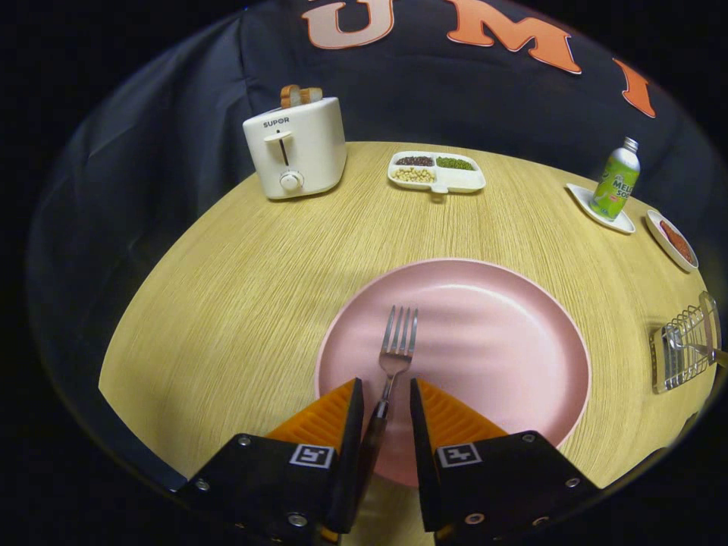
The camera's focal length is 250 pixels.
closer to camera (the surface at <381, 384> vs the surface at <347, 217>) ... The surface at <381, 384>
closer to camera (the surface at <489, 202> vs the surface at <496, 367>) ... The surface at <496, 367>
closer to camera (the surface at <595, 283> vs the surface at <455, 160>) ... The surface at <595, 283>
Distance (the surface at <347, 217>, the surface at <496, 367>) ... 25 centimeters
